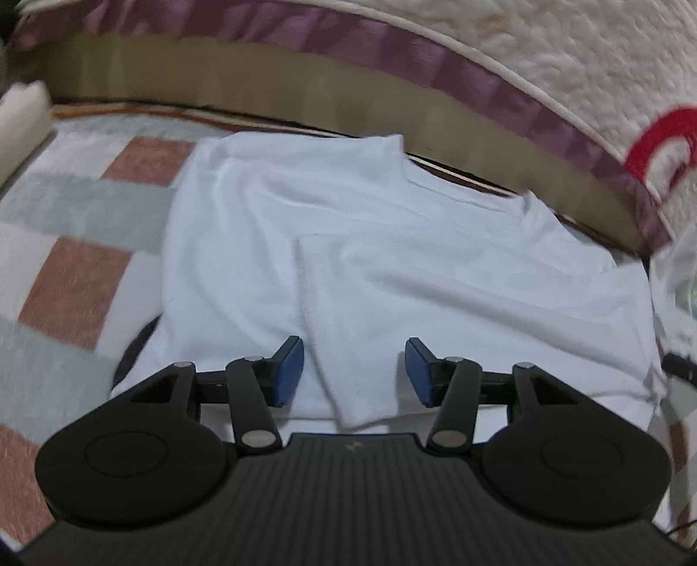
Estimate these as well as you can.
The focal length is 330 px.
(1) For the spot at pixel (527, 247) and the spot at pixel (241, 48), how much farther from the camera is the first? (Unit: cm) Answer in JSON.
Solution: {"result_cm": 7.7}
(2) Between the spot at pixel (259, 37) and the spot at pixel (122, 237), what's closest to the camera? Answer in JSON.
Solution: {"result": "spot at pixel (122, 237)"}
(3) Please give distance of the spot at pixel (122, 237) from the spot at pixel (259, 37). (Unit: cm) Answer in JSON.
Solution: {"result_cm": 21.2}
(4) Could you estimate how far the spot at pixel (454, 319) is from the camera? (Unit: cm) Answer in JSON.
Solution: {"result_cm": 19.1}
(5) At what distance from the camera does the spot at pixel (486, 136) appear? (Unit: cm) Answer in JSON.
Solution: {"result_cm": 31.2}
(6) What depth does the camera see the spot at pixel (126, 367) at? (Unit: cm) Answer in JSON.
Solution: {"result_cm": 14.1}
